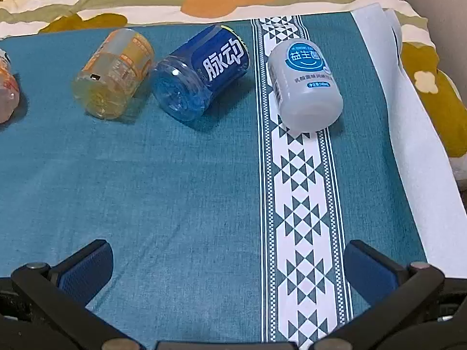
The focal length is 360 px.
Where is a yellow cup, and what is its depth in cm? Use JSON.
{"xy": [115, 78], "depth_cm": 32.3}
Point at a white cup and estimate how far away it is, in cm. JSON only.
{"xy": [306, 85], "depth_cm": 30.2}
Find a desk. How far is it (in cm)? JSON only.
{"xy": [172, 199], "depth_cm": 31.0}
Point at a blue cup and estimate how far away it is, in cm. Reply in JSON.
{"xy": [202, 76], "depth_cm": 31.6}
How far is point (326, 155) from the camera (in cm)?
33.2
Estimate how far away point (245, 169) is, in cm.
32.5
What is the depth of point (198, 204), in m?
0.31
